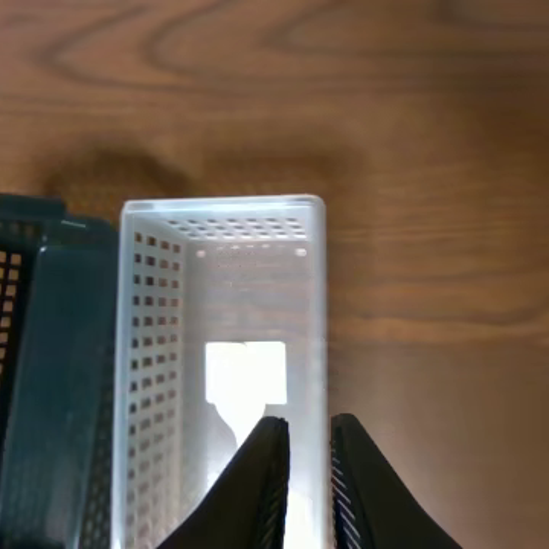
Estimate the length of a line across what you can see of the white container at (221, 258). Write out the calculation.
Actual size ≈ 14.6 cm
Opposite edges: (116, 372), (325, 372)
Apparent size = 325 - 116 = 209 px
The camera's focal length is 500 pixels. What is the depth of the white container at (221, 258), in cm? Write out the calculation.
Depth = focal length × actual size / apparent size = 500 × 14.6 / 209 = 34.9 cm
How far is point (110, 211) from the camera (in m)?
0.40
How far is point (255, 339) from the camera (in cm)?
37.3
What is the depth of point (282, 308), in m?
0.37
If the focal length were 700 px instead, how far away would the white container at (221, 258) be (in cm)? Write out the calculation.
Depth = focal length × actual size / apparent size = 700 × 14.6 / 209 = 48.9 cm
